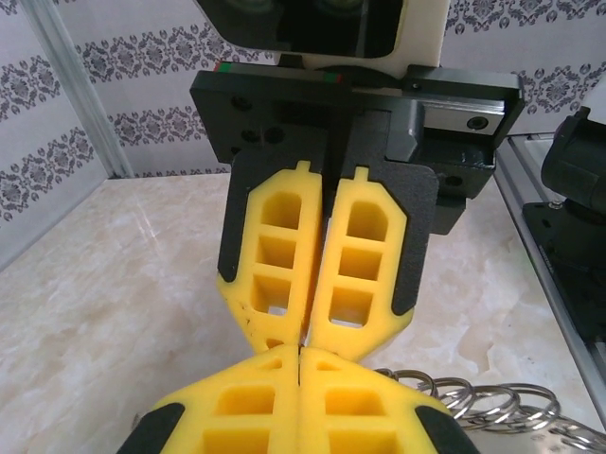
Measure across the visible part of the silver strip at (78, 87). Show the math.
Real span ≈ 4.9 cm
Endpoints: (66, 94), (90, 82)
Apparent span = √((90 − 66)² + (94 − 82)²) = 27 px
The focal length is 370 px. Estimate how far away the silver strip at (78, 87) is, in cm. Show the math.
Distance from the camera = focal length × real span / apparent span = 370 × 4.9 / 27 = 67.1 cm
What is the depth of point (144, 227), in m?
0.582
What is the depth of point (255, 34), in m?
0.093
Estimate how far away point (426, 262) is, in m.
0.418
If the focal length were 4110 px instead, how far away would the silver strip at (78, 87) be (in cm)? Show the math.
Distance from the camera = focal length × real span / apparent span = 4110 × 4.9 / 27 = 745.9 cm
